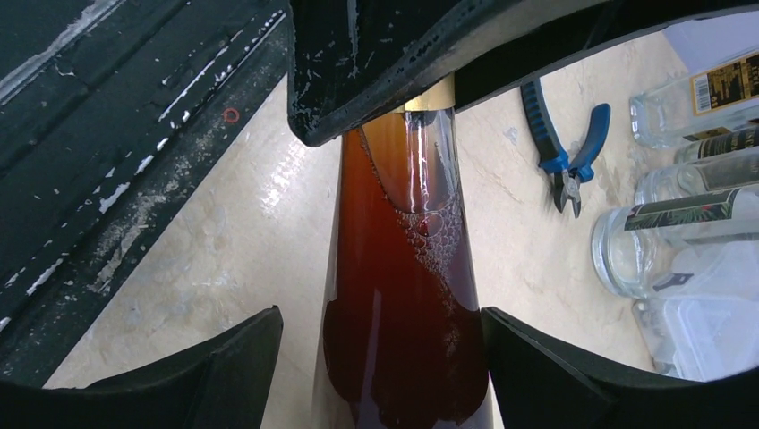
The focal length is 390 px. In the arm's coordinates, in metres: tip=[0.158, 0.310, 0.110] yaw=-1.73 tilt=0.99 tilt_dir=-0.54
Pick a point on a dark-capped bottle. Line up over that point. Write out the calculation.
Dark-capped bottle: pixel (402, 366)
Spot straight below the gripper: (380, 314)
Offset right in the image ≈ -0.015 m (measured parallel to the ground, though from here the point appears right of the landing spot)
Offset up in the image ≈ -0.010 m
Image right, in the arm's axes = (cos(yaw), sin(yaw)) = (cos(-1.73), sin(-1.73)) = (-0.159, -0.987)
Image up, in the arm's axes = (-sin(yaw), cos(yaw)) = (0.987, -0.159)
Move = offset right × image right + offset up × image up = -0.015 × (-0.159, -0.987) + (-0.010) × (0.987, -0.159) = (-0.007, 0.016) m
New position = tip + move = (0.158, 0.310) + (-0.007, 0.016) = (0.151, 0.326) m
Distance to move = √((-0.007)² + 0.016²) = 0.017 m
Already lined up (within 0.02 m)? 0.017 < 0.02, so yes
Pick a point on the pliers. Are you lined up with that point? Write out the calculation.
Pliers: pixel (573, 173)
Spot straight below the gripper: (380, 314)
Offset right in the image ≈ 0.259 m
Offset up in the image ≈ 0.113 m
Image right, in the arm's axes = (cos(yaw), sin(yaw)) = (cos(-1.73), sin(-1.73)) = (-0.159, -0.987)
Image up, in the arm's axes = (-sin(yaw), cos(yaw)) = (0.987, -0.159)
Move = offset right × image right + offset up × image up = 0.259 × (-0.159, -0.987) + 0.113 × (0.987, -0.159) = (0.070, -0.274) m
New position = tip + move = (0.158, 0.310) + (0.070, -0.274) = (0.228, 0.036) m
Distance to move = √(0.070² + (-0.274)²) = 0.283 m
Lined up (within 0.02 m)? 0.283 ≥ 0.02, so no
